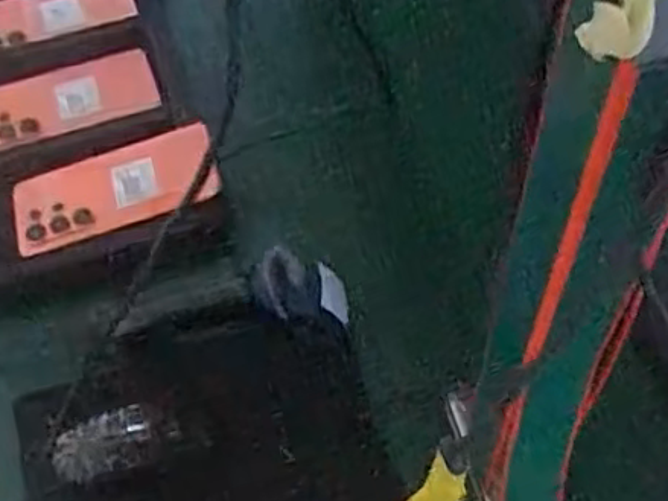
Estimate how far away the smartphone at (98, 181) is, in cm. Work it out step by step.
Edges: (13, 222), (203, 157)
Actual size parallel to the image plane: about 16.4 cm
Size in pixels = sqrt((203 - 13)^2 + (222 - 157)^2) = 201 px
Focal length: about 870 px
Distance from the camera = focal length * actual size / size in pixels = 870 * 16.4 / 201 = 71.0 cm
